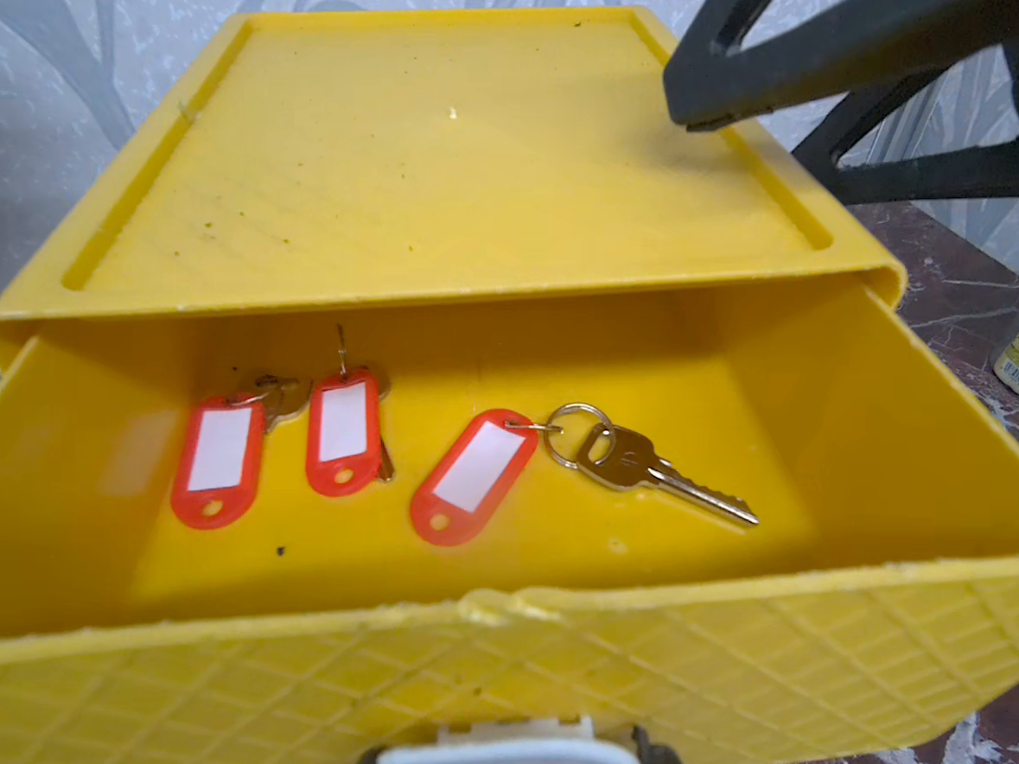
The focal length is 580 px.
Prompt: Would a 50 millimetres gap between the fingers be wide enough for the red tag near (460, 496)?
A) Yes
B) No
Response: A)

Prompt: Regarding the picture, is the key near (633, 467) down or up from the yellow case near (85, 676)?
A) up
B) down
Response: A)

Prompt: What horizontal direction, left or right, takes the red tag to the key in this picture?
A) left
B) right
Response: B)

